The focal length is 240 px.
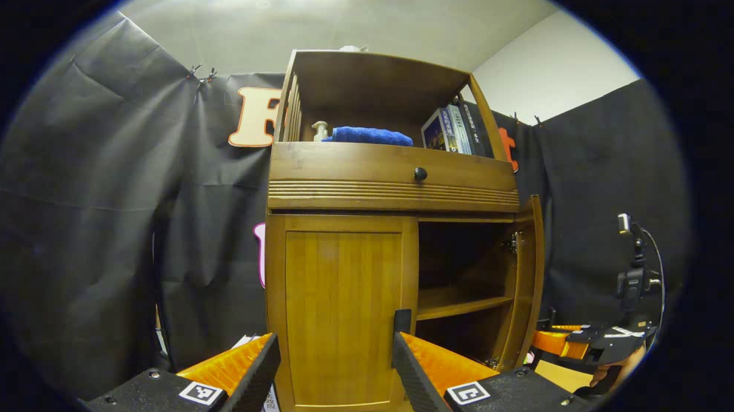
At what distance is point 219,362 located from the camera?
0.256ft

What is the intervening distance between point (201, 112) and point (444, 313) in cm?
108.0

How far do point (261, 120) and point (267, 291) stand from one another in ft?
2.372

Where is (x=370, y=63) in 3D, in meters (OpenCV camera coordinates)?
(0.028, -0.496, 0.602)

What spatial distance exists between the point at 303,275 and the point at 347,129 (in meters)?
0.333

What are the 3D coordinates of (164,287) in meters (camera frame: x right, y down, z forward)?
(-0.581, 0.256, 0.457)

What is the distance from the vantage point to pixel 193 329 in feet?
1.642

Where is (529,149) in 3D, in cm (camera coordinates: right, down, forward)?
(91.9, -37.6, 106.5)

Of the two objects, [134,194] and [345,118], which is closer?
[134,194]

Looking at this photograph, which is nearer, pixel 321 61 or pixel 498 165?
pixel 498 165

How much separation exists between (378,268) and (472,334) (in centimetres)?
46.7

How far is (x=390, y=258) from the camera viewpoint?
402 millimetres

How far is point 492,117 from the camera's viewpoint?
0.568 m

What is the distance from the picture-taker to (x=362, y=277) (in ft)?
1.266

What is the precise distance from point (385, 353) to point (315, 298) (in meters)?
0.188

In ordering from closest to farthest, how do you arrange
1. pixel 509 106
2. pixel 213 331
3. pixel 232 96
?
1. pixel 213 331
2. pixel 232 96
3. pixel 509 106

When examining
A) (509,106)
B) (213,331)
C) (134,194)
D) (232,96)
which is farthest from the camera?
(509,106)

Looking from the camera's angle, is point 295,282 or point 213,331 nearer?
point 295,282

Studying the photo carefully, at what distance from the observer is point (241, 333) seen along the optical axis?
0.624 metres

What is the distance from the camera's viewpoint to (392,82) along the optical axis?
0.682 m

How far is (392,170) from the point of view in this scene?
0.434 meters

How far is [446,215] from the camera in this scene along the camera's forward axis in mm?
444

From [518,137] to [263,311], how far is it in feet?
4.983
